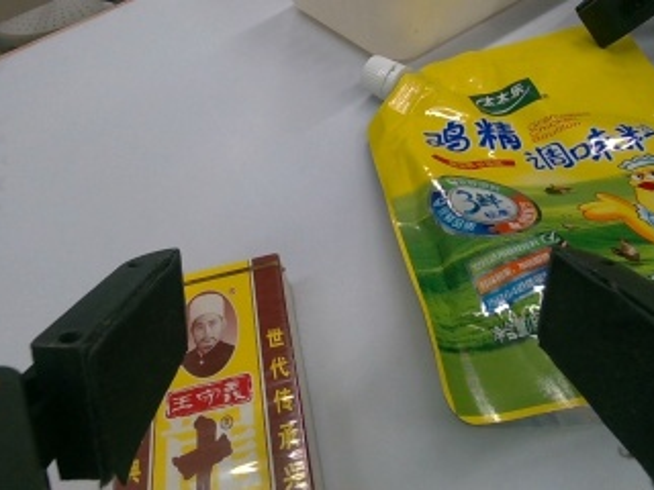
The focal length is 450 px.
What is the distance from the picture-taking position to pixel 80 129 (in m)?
0.277

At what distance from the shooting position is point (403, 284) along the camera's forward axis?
0.596 feet

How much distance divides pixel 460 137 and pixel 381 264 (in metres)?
0.072

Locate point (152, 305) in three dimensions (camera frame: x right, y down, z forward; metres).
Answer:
(-0.032, 0.011, 0.080)

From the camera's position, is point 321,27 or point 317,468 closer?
point 317,468

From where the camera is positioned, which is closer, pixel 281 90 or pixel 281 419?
pixel 281 419

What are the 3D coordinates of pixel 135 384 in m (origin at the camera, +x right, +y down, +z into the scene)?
(-0.032, 0.024, 0.074)

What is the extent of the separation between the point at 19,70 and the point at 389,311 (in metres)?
0.345

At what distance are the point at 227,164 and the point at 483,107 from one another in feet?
0.444

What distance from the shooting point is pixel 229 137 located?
25.2 centimetres

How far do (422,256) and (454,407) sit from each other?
0.184 feet

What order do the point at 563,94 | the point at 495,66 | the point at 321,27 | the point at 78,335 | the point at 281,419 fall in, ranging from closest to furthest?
the point at 78,335 → the point at 281,419 → the point at 563,94 → the point at 495,66 → the point at 321,27

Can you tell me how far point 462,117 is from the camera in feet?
0.713

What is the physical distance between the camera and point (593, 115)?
0.207 metres

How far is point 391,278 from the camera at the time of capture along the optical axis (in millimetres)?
184

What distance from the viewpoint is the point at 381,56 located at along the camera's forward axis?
264 millimetres

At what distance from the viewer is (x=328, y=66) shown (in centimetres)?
28.0

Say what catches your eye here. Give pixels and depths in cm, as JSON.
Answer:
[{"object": "small box", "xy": [231, 399], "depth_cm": 13.9}]
